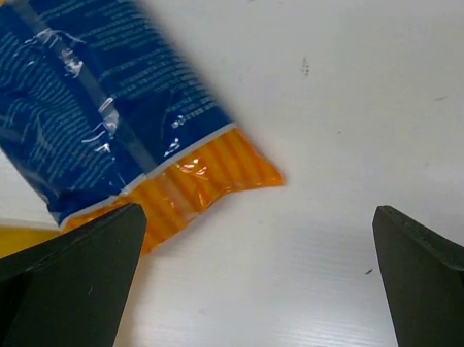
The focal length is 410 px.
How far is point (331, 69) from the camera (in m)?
0.35
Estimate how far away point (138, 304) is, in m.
0.34
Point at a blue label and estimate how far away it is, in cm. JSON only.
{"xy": [76, 87], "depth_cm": 28.8}
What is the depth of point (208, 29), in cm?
35.0
